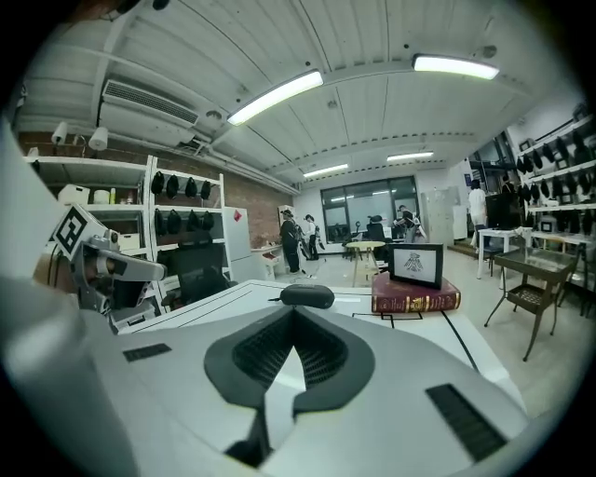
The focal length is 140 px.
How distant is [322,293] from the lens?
0.368m

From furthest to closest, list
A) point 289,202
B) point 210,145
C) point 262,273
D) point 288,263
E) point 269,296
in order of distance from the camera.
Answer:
point 289,202 → point 288,263 → point 262,273 → point 210,145 → point 269,296

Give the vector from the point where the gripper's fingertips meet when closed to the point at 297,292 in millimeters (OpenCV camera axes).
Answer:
(4, 110, 290)

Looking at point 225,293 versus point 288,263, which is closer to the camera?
point 225,293

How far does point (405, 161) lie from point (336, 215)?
3048 mm

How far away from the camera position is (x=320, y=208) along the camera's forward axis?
199.62 inches

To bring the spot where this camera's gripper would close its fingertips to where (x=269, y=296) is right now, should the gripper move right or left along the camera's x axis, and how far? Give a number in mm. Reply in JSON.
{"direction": "left", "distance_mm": 98}

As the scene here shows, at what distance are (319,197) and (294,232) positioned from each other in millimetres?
2381

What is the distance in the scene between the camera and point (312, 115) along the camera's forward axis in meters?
1.963

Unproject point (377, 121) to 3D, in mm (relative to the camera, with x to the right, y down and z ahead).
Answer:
(1518, -2208, 2035)

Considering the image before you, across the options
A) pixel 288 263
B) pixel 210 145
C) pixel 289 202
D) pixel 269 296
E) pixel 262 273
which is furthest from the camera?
pixel 289 202

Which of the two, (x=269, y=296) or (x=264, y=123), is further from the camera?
(x=264, y=123)

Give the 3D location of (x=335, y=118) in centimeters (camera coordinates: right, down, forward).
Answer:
(66.6, -210.8, 203.6)

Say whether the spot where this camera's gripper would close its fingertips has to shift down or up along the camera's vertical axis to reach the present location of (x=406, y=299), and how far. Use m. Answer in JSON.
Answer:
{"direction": "down", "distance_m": 0.095}

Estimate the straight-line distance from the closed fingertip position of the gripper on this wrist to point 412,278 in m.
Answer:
0.388

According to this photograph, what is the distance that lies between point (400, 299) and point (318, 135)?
3200 mm

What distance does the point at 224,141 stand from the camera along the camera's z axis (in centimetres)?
226.8

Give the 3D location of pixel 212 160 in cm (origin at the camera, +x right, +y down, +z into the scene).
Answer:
(-159.7, -142.0, 220.3)

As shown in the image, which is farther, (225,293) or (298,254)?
(298,254)

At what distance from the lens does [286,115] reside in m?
1.913

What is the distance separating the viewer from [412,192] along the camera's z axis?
13.214 feet

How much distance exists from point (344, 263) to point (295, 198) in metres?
3.068

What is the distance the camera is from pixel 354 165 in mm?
4109

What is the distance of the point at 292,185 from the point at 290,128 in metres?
3.073

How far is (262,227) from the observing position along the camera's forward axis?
377.4 cm

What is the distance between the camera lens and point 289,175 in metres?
4.432

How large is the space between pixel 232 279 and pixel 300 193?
4.196 metres
